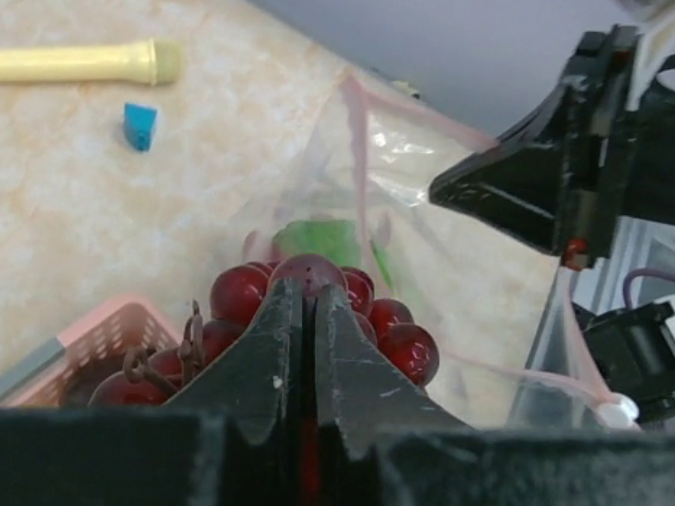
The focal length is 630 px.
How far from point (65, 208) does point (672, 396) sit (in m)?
0.53

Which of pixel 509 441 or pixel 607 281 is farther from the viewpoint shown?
pixel 607 281

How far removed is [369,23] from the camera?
30.63 inches

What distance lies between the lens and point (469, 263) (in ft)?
2.18

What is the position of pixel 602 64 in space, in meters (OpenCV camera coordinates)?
(0.112, -0.080, 0.266)

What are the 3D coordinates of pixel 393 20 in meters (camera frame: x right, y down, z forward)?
(0.069, -0.287, 0.761)

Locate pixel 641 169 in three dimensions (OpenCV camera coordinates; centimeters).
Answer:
(13.0, -3.6, 27.2)

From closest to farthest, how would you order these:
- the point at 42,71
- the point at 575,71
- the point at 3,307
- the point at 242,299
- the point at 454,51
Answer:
1. the point at 242,299
2. the point at 575,71
3. the point at 3,307
4. the point at 42,71
5. the point at 454,51

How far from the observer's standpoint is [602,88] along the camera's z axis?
262mm

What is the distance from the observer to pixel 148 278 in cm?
55.1

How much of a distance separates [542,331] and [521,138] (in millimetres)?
386

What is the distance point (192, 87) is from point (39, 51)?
15.7 cm

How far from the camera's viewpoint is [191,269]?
56.7 cm

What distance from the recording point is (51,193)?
560mm

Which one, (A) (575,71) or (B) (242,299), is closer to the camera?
(B) (242,299)

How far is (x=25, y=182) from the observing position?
556mm

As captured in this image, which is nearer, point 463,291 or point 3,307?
point 3,307

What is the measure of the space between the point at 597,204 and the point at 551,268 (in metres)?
0.43

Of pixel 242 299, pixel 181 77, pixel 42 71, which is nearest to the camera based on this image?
pixel 242 299

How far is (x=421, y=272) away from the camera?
64.2 cm

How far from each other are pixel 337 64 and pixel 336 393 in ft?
2.34

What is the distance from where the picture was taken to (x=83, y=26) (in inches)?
26.07

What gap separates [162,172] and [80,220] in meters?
0.09
